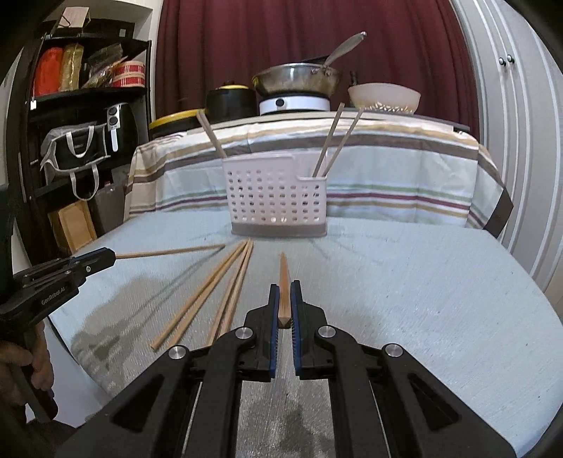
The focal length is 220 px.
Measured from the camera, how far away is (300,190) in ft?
1.164

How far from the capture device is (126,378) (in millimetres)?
134

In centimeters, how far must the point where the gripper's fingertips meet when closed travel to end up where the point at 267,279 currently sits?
15.3

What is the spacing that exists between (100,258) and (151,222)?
0.424 metres

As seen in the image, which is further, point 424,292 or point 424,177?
point 424,177

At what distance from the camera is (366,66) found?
0.731 meters

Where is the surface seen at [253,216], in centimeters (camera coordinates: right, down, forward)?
(-5.5, -3.9, 39.6)

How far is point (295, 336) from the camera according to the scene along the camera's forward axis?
79 mm

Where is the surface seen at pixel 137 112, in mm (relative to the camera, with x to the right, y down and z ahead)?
(-850, -727, 885)

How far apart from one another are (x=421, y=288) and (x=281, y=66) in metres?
0.678

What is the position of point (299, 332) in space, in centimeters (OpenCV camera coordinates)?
(0.7, 3.8, 8.1)

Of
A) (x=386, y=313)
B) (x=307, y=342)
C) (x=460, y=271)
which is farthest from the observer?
(x=460, y=271)

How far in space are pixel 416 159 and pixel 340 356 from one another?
529 millimetres

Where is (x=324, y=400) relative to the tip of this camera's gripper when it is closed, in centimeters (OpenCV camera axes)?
(3.1, 8.9, 0.1)

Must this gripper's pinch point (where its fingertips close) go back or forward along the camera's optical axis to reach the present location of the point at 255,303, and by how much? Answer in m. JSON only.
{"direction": "forward", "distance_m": 0.110}

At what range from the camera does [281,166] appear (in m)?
0.340

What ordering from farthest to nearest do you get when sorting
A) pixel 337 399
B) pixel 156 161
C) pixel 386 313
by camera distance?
pixel 156 161 → pixel 386 313 → pixel 337 399

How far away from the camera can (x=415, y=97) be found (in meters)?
0.442

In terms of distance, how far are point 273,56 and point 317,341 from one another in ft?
4.024

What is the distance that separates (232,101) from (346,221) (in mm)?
628

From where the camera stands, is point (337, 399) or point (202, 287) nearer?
point (337, 399)

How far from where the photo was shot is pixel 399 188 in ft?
1.553

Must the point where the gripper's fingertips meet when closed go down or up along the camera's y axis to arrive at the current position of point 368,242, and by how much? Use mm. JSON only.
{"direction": "up", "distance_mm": 29}

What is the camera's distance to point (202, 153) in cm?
60.2

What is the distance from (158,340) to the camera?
18.0 centimetres

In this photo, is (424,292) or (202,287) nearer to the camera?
(424,292)

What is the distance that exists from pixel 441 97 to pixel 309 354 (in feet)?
3.683
